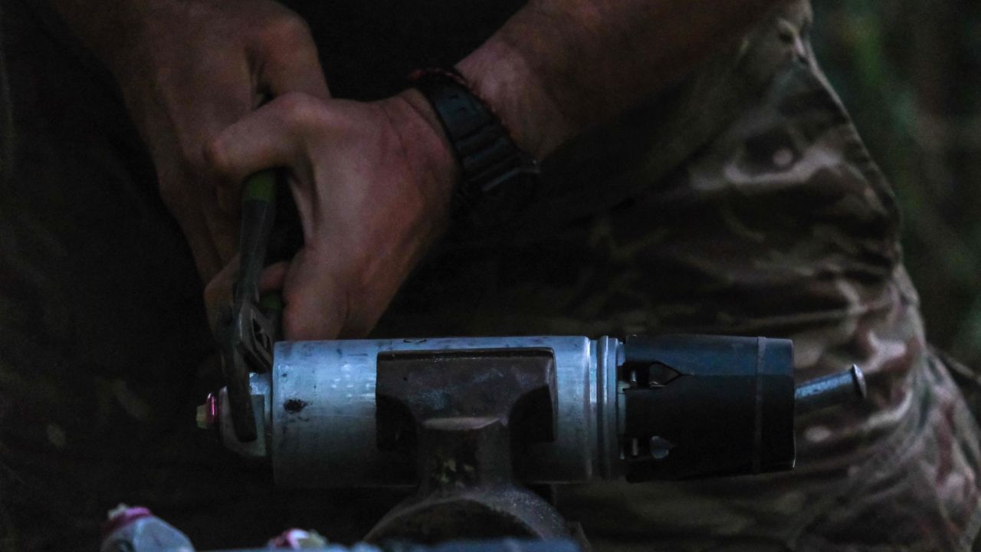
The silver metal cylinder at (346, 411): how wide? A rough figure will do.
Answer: 5 centimetres.
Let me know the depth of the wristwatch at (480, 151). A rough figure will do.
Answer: 85 centimetres.
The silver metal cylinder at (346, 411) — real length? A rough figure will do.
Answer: 15 centimetres.
